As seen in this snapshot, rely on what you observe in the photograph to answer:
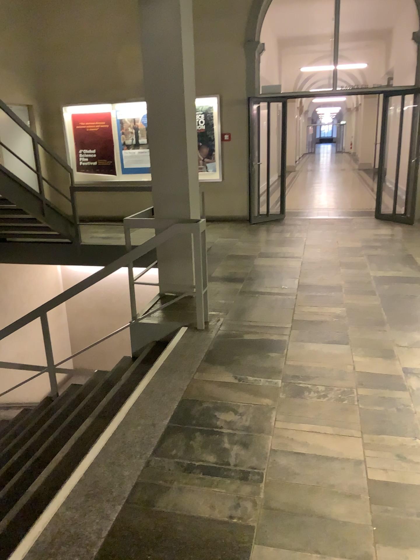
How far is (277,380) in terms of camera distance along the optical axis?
119 inches

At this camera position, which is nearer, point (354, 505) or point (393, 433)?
point (354, 505)

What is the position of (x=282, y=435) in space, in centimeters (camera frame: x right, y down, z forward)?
(39, 85, 245)

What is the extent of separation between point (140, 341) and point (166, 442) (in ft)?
5.48

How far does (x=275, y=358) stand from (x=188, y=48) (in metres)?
2.87

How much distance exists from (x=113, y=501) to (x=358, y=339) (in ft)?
7.33

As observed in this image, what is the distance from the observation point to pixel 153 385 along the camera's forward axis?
3.01 m

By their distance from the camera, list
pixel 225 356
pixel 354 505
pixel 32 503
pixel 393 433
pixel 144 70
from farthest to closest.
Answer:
pixel 144 70 → pixel 225 356 → pixel 393 433 → pixel 32 503 → pixel 354 505

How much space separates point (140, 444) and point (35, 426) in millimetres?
1541

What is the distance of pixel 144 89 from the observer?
4.26 m

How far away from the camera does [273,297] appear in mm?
4527

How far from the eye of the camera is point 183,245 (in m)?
4.50

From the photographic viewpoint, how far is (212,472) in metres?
2.19

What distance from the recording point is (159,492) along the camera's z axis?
208 centimetres

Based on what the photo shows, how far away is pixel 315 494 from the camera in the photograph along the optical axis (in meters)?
2.04

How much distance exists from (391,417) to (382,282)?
2.47m

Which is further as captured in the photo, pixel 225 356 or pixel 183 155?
pixel 183 155

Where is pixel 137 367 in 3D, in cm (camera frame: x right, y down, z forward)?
(-55, 72, 359)

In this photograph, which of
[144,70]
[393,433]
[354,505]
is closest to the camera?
[354,505]

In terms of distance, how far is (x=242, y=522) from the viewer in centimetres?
190

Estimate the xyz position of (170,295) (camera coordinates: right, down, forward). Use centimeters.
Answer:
(-36, 20, 438)

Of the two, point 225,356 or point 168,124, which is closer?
point 225,356

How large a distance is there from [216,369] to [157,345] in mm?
924
